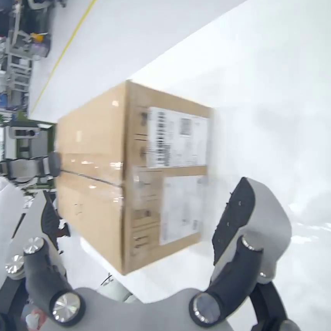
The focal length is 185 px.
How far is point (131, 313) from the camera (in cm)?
5.7
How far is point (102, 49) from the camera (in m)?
1.946
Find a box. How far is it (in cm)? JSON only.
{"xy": [167, 157], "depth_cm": 25.2}
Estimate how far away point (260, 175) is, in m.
0.247
